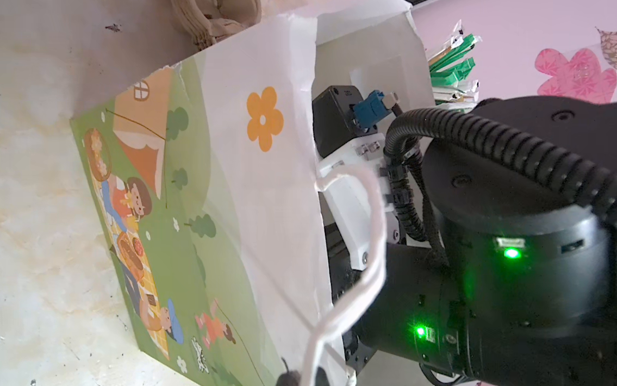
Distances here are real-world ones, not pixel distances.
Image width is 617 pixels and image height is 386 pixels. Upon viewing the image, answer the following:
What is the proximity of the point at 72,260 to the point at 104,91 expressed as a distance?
14.6cm

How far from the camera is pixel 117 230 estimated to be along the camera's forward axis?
0.292 m

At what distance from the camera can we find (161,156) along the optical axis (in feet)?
0.661

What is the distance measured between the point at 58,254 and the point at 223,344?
0.188 meters

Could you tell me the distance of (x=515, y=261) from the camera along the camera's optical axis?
0.114m

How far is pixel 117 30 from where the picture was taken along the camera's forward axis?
346 mm

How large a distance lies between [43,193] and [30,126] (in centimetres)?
5.1

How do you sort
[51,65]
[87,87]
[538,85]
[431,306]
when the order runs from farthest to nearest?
[538,85], [87,87], [51,65], [431,306]

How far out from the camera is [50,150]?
0.971 feet

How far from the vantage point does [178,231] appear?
0.211 meters

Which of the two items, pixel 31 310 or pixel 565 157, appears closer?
pixel 565 157

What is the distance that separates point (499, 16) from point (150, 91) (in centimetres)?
76.8

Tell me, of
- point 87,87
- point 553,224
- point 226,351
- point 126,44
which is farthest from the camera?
point 126,44

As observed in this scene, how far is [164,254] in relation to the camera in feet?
0.765

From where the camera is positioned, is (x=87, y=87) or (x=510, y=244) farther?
(x=87, y=87)

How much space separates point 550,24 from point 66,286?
83.7cm

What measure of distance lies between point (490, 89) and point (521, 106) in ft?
2.248

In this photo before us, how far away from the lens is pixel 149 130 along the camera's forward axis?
0.205 metres

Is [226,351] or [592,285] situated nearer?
[592,285]

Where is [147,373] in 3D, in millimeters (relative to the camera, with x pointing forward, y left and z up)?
(351, 157, -163)

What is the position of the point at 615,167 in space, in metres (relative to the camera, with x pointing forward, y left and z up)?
(0.103, -0.084, 0.007)

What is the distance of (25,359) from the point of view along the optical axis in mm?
276

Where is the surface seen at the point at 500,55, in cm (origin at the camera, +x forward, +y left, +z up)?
(73.0, -37.7, 25.4)
